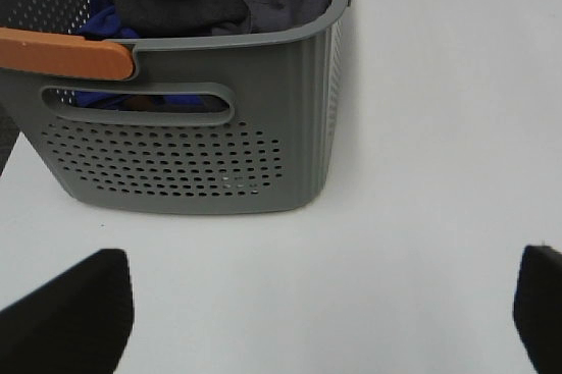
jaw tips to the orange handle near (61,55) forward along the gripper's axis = 7.2in
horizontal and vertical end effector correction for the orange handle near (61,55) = 5.6in left / 0.9in up
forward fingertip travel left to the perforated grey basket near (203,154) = 9.4in
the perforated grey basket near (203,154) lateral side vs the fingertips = left
